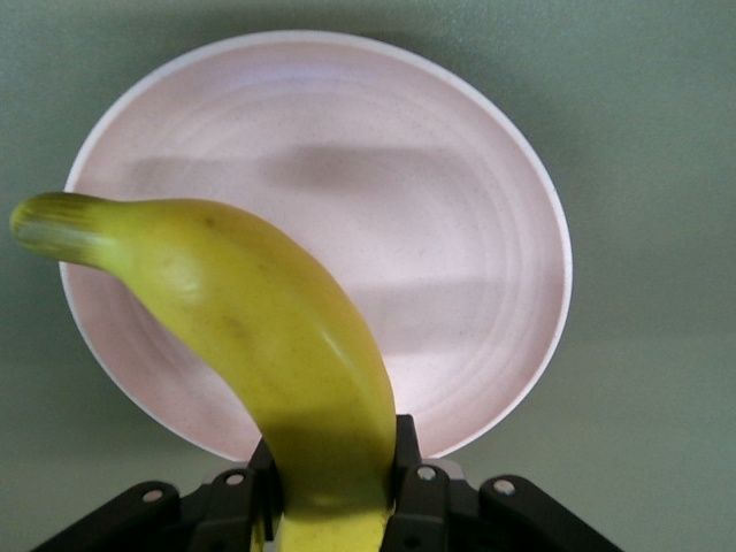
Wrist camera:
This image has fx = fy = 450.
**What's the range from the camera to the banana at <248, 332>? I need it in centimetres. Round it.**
About 10 centimetres.

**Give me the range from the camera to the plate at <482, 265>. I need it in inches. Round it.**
Looks like 7 inches.

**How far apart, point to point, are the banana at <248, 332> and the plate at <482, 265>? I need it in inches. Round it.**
About 4 inches, straight-line.

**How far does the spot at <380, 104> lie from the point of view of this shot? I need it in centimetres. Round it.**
Approximately 15 centimetres.

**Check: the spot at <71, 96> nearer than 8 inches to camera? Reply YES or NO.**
YES.

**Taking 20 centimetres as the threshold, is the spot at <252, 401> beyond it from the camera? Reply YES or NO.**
NO.

